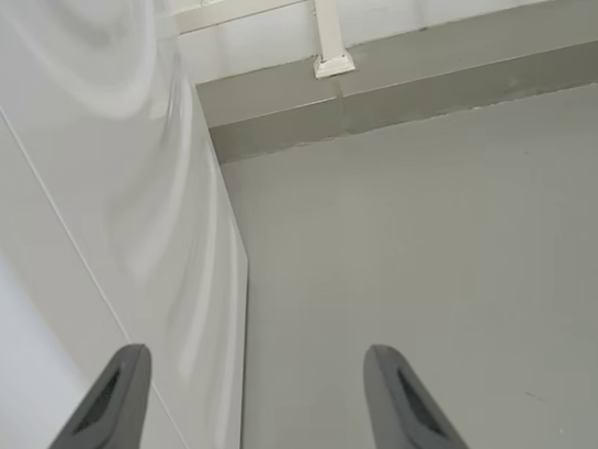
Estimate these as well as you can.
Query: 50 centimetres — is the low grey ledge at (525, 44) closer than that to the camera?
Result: Nope.
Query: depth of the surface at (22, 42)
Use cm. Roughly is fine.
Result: 26 centimetres.
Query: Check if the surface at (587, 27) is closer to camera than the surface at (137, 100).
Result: Nope.
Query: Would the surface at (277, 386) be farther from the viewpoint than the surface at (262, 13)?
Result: Nope.
